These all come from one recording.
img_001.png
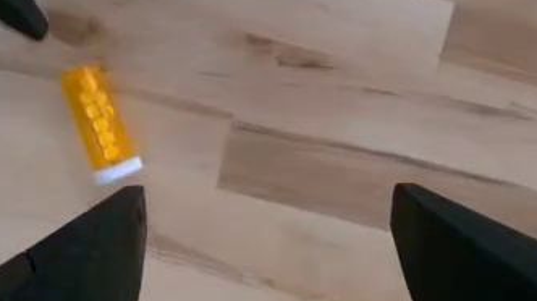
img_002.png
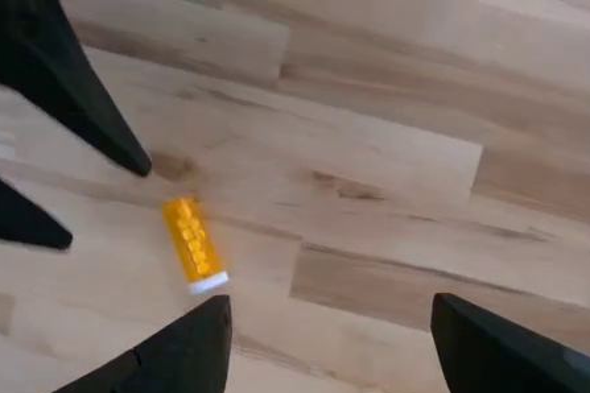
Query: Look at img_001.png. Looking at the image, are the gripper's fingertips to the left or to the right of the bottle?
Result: right
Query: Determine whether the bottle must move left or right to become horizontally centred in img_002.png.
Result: right
